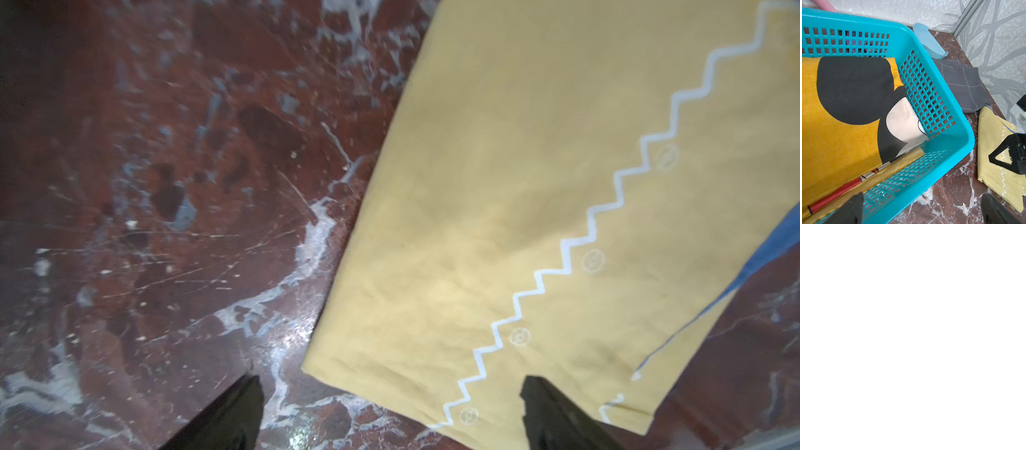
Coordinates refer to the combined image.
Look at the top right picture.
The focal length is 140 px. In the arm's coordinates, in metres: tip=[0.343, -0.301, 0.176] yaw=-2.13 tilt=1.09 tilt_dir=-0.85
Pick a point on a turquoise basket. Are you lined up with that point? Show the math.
Turquoise basket: pixel (955, 145)
Where the gripper would land if it went straight down: (893, 204)
Error right in the image ≈ 0.105 m
Error up in the image ≈ 0.085 m
Image right, in the arm's axes = (cos(yaw), sin(yaw)) = (cos(-2.13), sin(-2.13)) = (-0.531, -0.848)
Image up, in the arm's axes = (-sin(yaw), cos(yaw)) = (0.848, -0.531)
Move = error right × image right + error up × image up = 0.105 × (-0.531, -0.848) + 0.085 × (0.848, -0.531) = (0.016, -0.134) m
New position = tip + move = (0.343, -0.301) + (0.016, -0.134) = (0.359, -0.435) m
Distance to move = √(0.016² + (-0.134)²) = 0.135 m
Lined up (within 0.02 m)? 0.135 ≥ 0.02, so no
